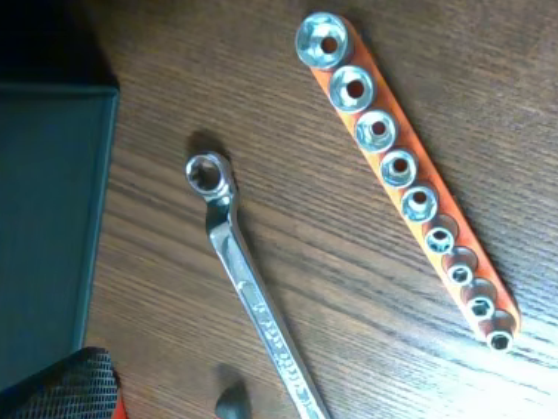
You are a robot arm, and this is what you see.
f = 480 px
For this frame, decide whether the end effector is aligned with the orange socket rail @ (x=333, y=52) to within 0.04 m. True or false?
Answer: False
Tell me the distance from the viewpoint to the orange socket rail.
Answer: 0.139 m
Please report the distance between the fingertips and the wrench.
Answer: 0.104 m
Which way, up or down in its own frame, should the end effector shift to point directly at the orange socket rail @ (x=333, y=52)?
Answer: Up
